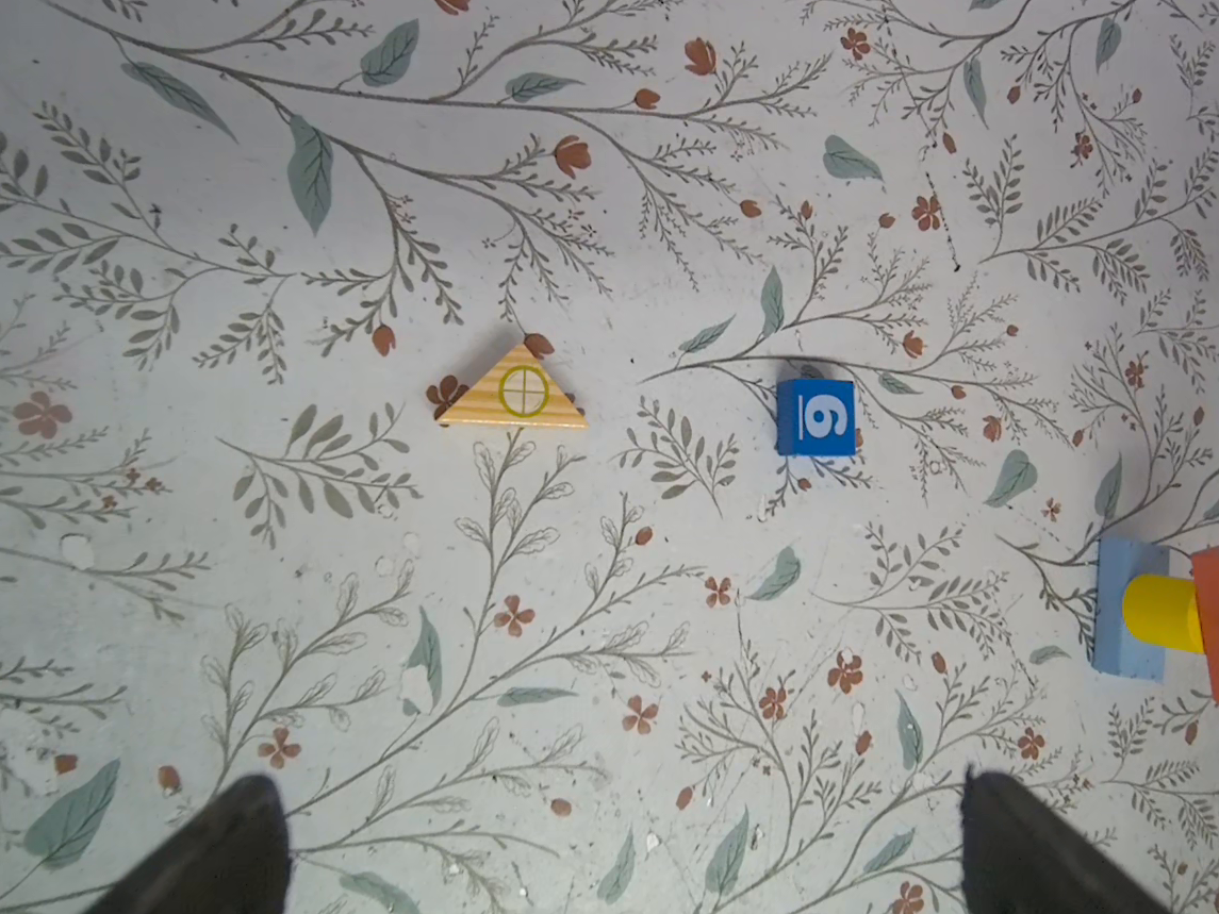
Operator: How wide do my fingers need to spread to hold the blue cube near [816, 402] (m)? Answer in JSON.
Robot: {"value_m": 0.033}
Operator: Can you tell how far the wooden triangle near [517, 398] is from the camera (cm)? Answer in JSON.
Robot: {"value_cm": 26.4}
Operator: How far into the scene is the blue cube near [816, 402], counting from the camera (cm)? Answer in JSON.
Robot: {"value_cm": 30.0}
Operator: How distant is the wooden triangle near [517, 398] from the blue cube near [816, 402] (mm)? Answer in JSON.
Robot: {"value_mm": 124}
